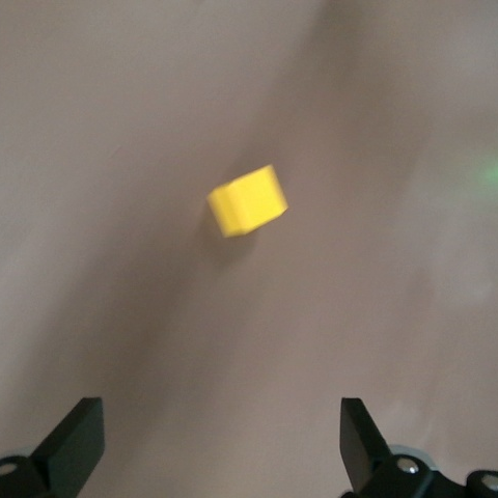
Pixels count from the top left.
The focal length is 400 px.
Pointing the fingers straight at the block seen at x=247, y=202 calls for a shift of 8 mm to the right and 91 mm up.
In the pointing direction, the distance still to close between the jaws and the block seen at x=247, y=202 is 222 mm.
